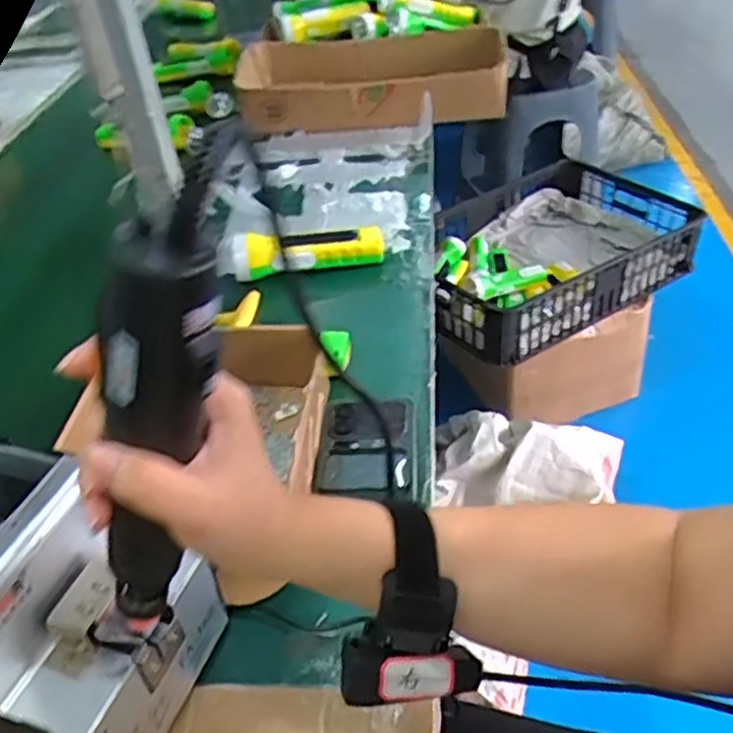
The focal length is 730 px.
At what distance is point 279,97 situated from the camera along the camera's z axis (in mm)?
1084

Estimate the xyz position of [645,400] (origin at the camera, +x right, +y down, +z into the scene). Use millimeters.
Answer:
(612, 75, 1605)

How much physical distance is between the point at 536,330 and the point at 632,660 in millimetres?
1036

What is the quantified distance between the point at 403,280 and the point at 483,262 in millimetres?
746

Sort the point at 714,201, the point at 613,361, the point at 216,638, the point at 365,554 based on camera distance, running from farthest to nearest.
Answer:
the point at 714,201, the point at 613,361, the point at 216,638, the point at 365,554

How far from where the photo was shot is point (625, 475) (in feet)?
4.991

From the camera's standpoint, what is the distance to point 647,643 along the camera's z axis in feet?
1.160

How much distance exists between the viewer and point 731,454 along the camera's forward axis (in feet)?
5.204

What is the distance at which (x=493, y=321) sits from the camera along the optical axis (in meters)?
1.314

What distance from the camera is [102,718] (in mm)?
377

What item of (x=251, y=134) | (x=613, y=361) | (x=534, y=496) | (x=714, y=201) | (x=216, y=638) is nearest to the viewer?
(x=216, y=638)

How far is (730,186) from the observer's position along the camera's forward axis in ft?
7.421

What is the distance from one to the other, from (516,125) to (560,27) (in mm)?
295

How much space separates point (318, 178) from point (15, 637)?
738mm

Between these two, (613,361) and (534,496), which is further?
(613,361)

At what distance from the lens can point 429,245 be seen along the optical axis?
0.856m

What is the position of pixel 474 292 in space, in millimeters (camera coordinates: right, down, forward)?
(206, -140, 1390)

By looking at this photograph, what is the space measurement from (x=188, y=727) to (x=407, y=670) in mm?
166

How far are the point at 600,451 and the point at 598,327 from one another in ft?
0.871

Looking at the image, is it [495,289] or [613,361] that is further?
[613,361]

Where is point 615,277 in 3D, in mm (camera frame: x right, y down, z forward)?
(475, -170, 1398)

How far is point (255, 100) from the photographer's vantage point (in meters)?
1.100

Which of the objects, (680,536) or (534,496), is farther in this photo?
(534,496)
